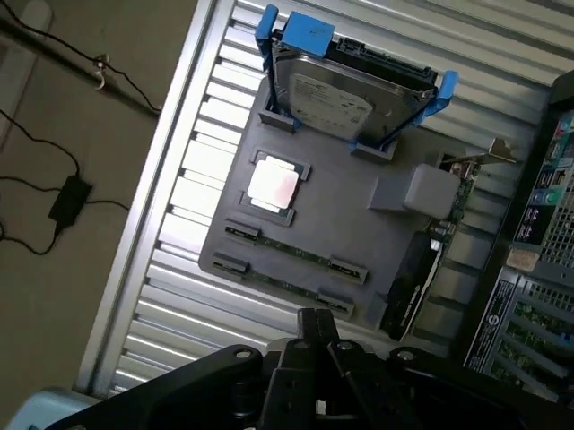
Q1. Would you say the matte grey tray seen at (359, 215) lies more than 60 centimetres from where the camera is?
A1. nope

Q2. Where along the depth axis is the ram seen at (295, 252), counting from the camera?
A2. 35.2 centimetres

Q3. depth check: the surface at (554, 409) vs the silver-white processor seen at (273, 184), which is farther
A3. the silver-white processor seen at (273, 184)

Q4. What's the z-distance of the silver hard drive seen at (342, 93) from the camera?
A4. 23.3 centimetres

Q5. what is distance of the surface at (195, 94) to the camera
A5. 36.0 centimetres

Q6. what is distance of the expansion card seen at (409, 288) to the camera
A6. 28.9 centimetres

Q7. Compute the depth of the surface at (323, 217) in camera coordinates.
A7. 35.2 centimetres

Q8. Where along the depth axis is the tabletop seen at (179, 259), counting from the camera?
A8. 36.8 centimetres

